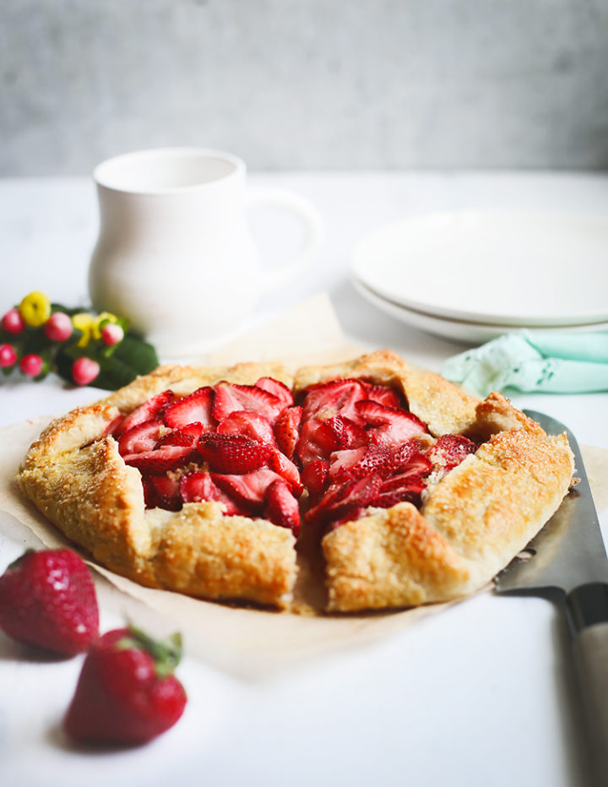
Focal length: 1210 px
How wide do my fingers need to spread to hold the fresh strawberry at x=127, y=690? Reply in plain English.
Maybe 3.5 cm.

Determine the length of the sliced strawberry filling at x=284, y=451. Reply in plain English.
Approximately 14.4 cm.

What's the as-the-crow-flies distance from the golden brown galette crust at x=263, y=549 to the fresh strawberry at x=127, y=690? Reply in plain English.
Just about 8.0 cm.

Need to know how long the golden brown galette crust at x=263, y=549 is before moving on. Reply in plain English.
It measures roughly 20.3 cm.

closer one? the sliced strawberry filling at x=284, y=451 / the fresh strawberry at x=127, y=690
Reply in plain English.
The fresh strawberry is closest.

